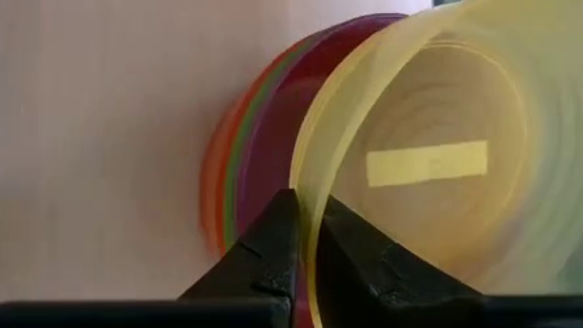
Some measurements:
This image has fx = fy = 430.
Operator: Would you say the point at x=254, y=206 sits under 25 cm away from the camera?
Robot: yes
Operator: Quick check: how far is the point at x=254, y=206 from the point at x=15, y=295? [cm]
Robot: Close to 8.1 cm.
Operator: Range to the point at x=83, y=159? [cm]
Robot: Approximately 14.0 cm.
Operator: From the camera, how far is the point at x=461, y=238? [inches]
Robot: 6.0 in or so.
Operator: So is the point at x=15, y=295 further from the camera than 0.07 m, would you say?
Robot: yes
